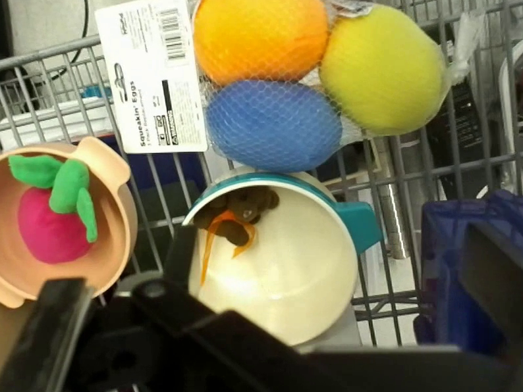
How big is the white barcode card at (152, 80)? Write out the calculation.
Actual size: about 10.5 cm
Edges: (140, 0), (163, 152)
Apparent size = sqrt((163 - 140)^2 + (152 - 0)^2) = 154 px
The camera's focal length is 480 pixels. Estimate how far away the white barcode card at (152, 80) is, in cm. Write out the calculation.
Distance = focal length * actual size / apparent size = 480 * 10.5 / 154 = 32.7 cm
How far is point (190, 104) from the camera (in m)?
0.329
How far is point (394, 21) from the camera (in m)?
0.281
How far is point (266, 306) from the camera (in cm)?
36.9
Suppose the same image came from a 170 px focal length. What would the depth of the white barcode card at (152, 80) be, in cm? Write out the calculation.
Distance = focal length * actual size / apparent size = 170 * 10.5 / 154 = 11.6 cm
